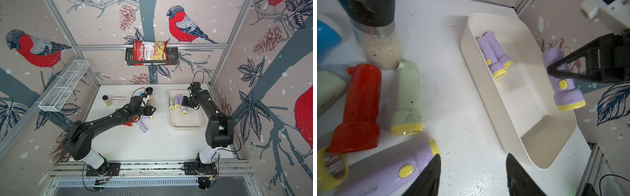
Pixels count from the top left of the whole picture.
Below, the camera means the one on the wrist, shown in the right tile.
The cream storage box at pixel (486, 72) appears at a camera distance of 233 mm.
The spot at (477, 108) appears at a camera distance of 277 mm.
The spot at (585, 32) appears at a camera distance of 434 mm.
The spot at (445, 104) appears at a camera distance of 243 mm.
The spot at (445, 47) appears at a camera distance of 292 mm.
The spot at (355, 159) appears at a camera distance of 159 mm.
